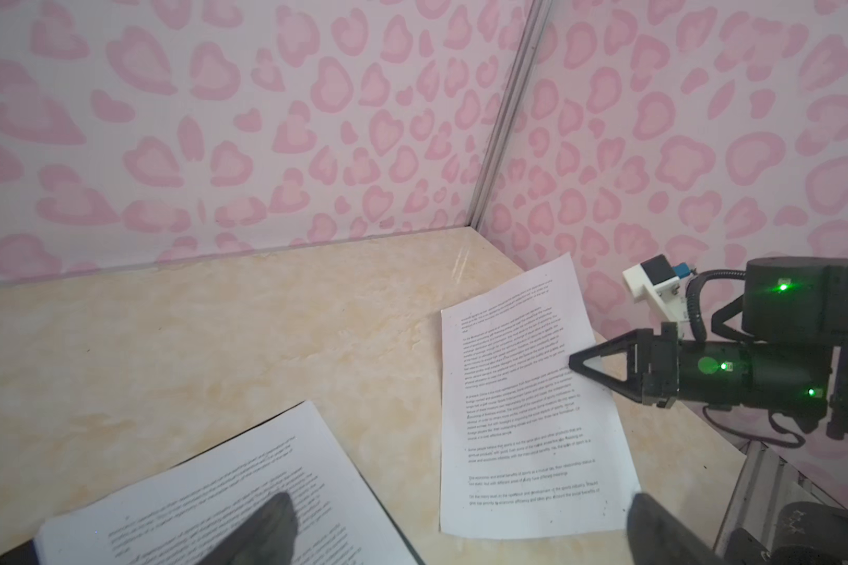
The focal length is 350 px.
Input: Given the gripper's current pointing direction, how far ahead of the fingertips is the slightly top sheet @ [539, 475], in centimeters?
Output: Something like 20.0 cm.
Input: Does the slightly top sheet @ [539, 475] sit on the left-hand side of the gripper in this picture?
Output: no
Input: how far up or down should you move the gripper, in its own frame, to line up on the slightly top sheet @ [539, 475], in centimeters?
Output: It's 22.6 cm down in the gripper's frame.
